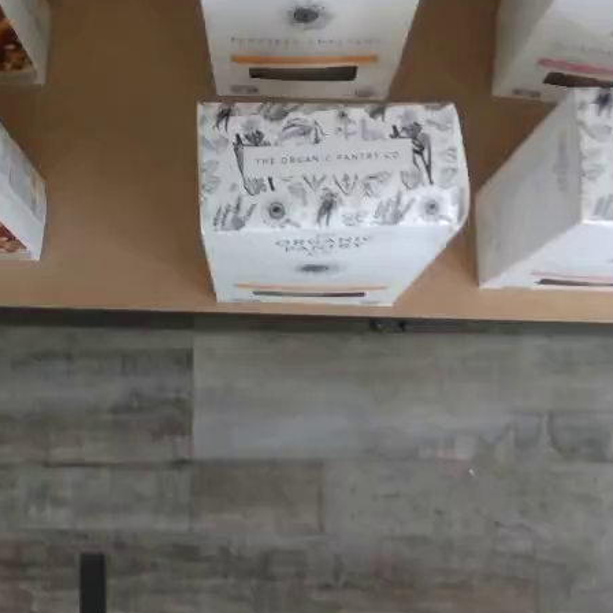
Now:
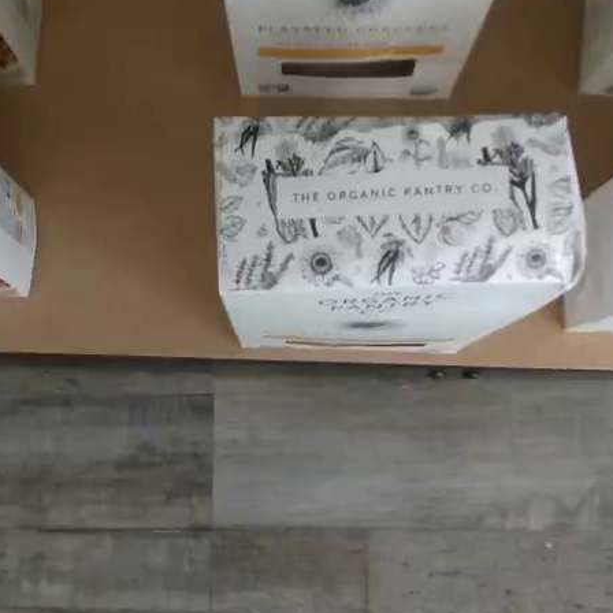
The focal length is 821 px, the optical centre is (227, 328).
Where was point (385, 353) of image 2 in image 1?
[334, 306]
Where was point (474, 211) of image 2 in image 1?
[387, 171]
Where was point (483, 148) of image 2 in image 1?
[393, 126]
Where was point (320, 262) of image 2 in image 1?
[276, 209]
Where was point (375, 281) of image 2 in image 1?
[316, 223]
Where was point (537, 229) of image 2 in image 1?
[432, 184]
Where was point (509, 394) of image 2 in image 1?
[440, 348]
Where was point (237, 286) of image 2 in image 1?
[214, 228]
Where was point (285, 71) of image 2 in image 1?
[252, 75]
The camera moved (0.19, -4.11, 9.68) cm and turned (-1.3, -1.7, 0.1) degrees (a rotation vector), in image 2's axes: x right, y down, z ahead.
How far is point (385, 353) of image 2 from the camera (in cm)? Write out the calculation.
Same point in image 1: (334, 306)
Lens distortion: small
Corrected for the turn = (334, 306) rotated by (1.3, 1.7, -0.1) degrees = (359, 287)
Shift in y = 287 − 353 = -66 px
Pixels from centre = 287 − 328 = -41 px
Depth = (focal length × move down − pixels from centre × move ahead) ÷ shift = (821 × (-4.11) − (-41) × 9.68) ÷ (-66) = (-3374.31 − (-396.88)) ÷ (-66) = -2977.43 ÷ (-66) = 45.1 cm
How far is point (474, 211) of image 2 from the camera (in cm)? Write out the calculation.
Same point in image 1: (387, 171)
Lens distortion: small
Corrected for the turn = (387, 171) rotated by (1.3, 1.7, -0.1) degrees = (413, 150)
Shift in x = 413 − 474 = -61 px
Pixels from centre = 413 − 227 = 186 px
Depth = (focal length × move right − pixels from centre × move ahead) ÷ shift = (821 × 0.19 − 186 × 9.68) ÷ (-61) = (155.99 − 1800.48) ÷ (-61) = -1644.49 ÷ (-61) = 27.0 cm
